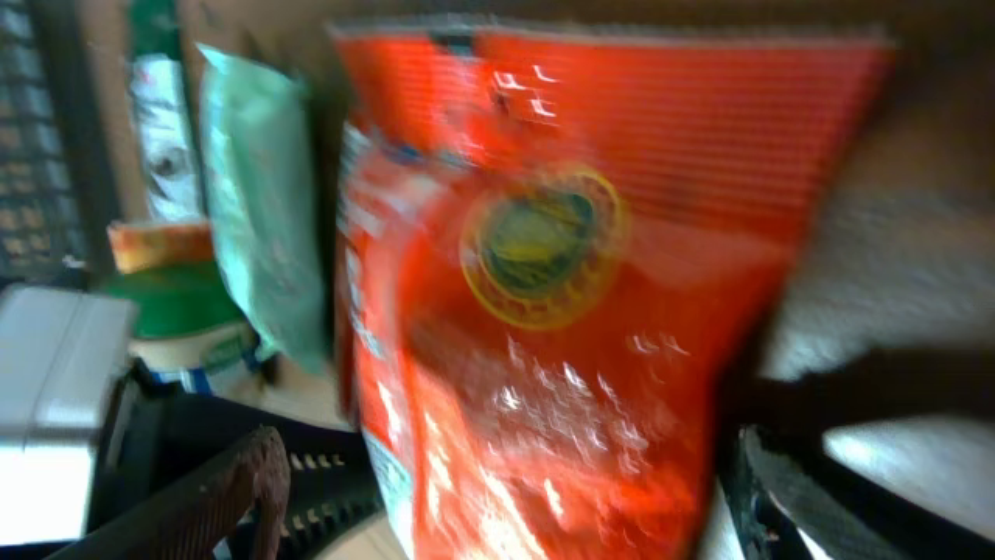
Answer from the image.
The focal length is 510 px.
In Hebrew reading order, which of the packet at (571, 280) or the pale green pouch would be read first? -> The packet.
Drag the pale green pouch horizontally toward the nearest side edge of the frame. Which of its sides is at the front, left or right? -> Left.
Were both items moved onto the same ray from the camera without changing their distances, which would be the occluded one, the packet at (571, 280) or the pale green pouch? -> The pale green pouch.
